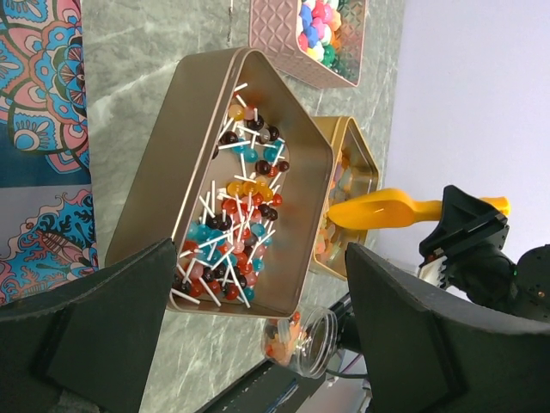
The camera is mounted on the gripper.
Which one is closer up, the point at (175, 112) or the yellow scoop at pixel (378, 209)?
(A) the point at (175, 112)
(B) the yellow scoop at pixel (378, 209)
(A) the point at (175, 112)

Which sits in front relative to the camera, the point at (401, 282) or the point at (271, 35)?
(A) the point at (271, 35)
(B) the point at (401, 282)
(B) the point at (401, 282)

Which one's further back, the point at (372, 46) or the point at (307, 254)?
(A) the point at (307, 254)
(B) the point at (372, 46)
(B) the point at (372, 46)

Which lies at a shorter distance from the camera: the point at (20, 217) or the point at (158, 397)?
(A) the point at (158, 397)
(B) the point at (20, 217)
(B) the point at (20, 217)

